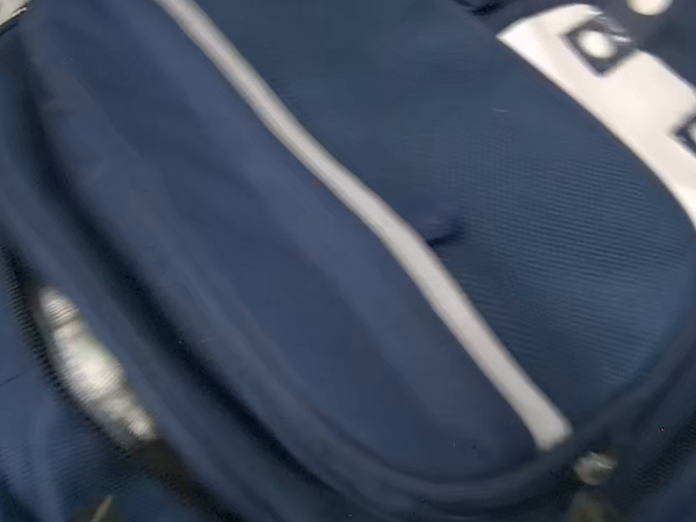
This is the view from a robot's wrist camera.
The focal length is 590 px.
1. Of point (360, 159) and point (217, 483), which one is farther from the camera?
point (360, 159)
2. Of point (552, 384) and point (679, 173), which one is farther from the camera?
point (679, 173)
3. How far away from the viewer does point (105, 109) sit (millimeters)? Digits only.
188
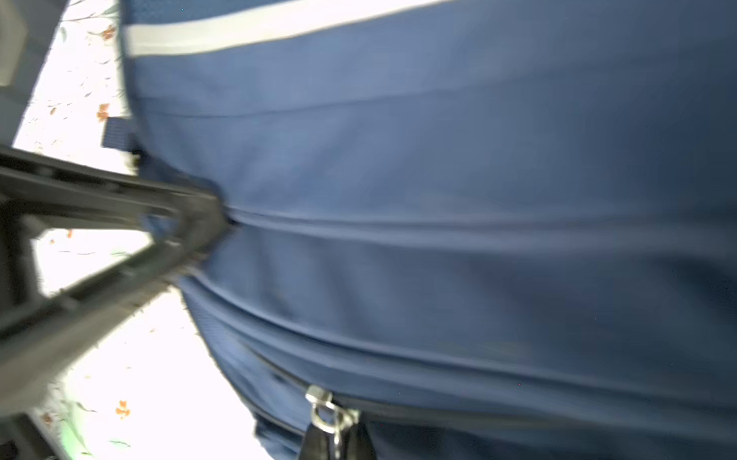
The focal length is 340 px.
4. Of point (127, 312) and point (482, 92), which one is farther from the camera?
point (127, 312)
5. How far away from the viewer does point (318, 191) sit (millimeters)? Digits only.
77
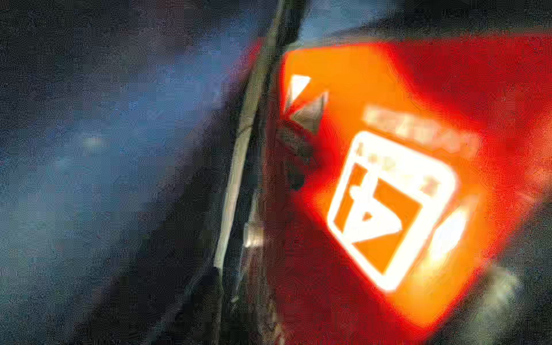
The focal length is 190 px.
6. Of point (240, 282) and point (245, 327), which one is farther from the camera?
point (240, 282)
7. How far away from the viewer does point (247, 314) sit (millimeters)? Digits only.
82
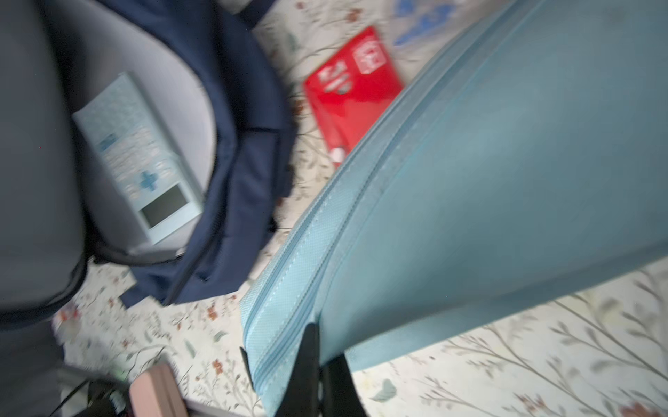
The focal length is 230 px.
8. Of point (236, 314) and point (407, 378), which one is farther from the camera?
point (236, 314)
9. How far away from the viewer does point (207, 287) sit (millimeters)? Digits only.
248
